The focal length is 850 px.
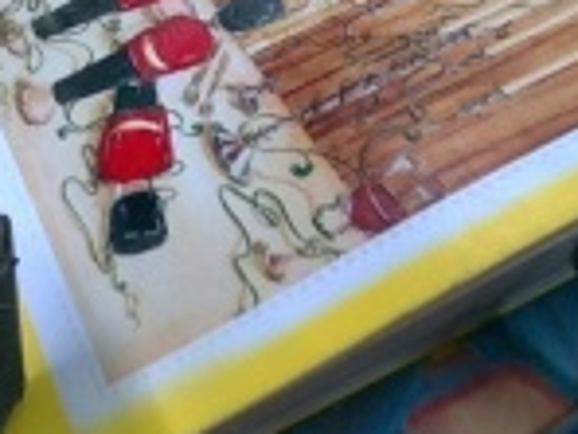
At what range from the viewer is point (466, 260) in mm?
104

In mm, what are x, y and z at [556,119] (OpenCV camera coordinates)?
(35, -13, 113)

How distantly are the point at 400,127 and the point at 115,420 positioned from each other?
0.05 m

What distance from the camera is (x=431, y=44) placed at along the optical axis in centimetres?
12.3

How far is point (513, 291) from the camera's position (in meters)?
0.11

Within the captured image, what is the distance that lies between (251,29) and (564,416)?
0.230ft

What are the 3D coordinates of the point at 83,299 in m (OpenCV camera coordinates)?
(-0.027, 0.011, 0.109)

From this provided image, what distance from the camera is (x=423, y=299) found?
0.10m

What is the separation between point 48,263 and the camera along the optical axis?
0.369 feet

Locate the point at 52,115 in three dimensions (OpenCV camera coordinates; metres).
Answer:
(-0.036, -0.015, 0.125)

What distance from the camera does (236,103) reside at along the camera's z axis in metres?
0.12

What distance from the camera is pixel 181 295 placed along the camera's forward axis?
0.11 metres

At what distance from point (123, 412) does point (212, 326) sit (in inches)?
0.59

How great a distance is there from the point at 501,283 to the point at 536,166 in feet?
0.05

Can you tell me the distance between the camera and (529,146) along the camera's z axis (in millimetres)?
111

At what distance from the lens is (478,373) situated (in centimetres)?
11.3

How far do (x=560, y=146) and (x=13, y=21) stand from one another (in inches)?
3.44

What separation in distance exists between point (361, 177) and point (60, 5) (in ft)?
0.20
